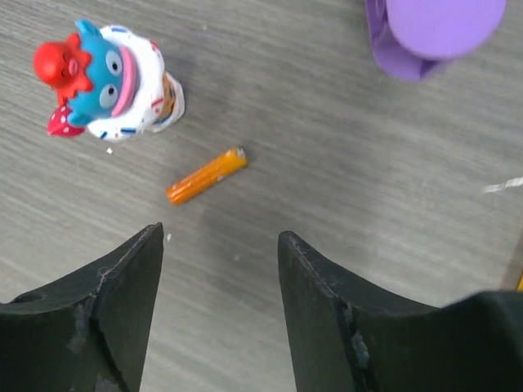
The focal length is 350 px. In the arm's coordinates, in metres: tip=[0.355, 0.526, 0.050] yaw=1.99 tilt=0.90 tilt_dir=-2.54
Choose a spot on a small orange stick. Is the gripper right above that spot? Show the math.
Small orange stick: at (230, 162)
Where the gripper would land: (231, 231)
Error right in the picture ~ 0.002 m
Error up in the picture ~ 0.033 m
Picture right, in the arm's axes = (cos(yaw), sin(yaw)) = (cos(1.99), sin(1.99)) = (-0.407, 0.913)
Picture up, in the arm's axes = (-sin(yaw), cos(yaw)) = (-0.913, -0.407)
Move = error right * picture right + error up * picture up = 0.002 * (-0.407, 0.913) + 0.033 * (-0.913, -0.407) = (-0.031, -0.012) m
Goal = tip + move = (0.355, 0.526) + (-0.031, -0.012) = (0.324, 0.514) m
Length of the move = sqrt((-0.031)**2 + (-0.012)**2) = 0.033 m
Lined up (within 0.02 m)? 0.033 >= 0.02, so no
